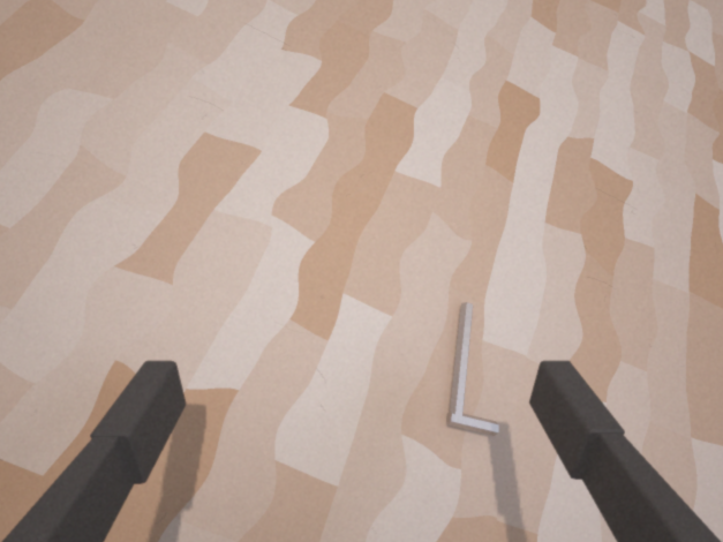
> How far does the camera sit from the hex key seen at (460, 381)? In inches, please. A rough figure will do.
6 in.
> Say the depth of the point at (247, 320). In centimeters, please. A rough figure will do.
14 cm.
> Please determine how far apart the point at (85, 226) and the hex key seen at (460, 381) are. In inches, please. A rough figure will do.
6 in.
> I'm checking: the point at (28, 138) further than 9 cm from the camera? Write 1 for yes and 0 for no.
1
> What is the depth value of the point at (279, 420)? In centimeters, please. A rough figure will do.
13 cm.
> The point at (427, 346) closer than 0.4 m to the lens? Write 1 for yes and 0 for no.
1
